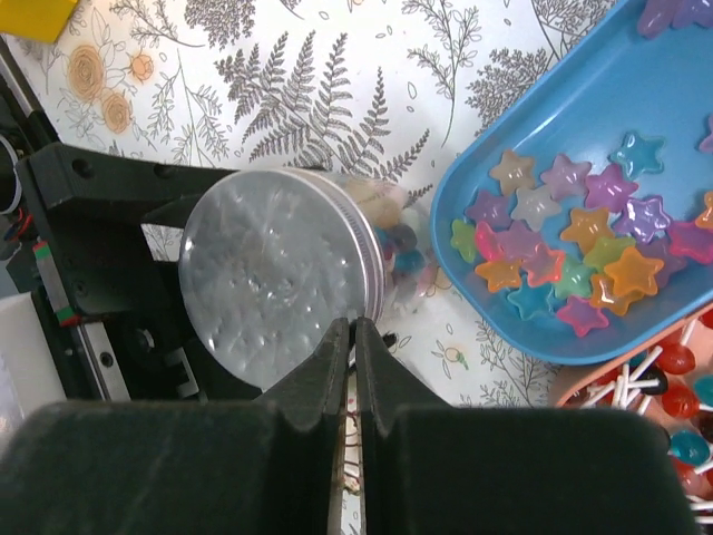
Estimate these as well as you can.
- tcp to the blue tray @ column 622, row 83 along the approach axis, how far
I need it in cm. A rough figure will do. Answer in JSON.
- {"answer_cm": 10}
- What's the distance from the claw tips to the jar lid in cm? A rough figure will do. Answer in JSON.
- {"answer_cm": 4}
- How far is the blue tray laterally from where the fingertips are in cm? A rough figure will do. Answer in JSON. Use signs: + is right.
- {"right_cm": 12}
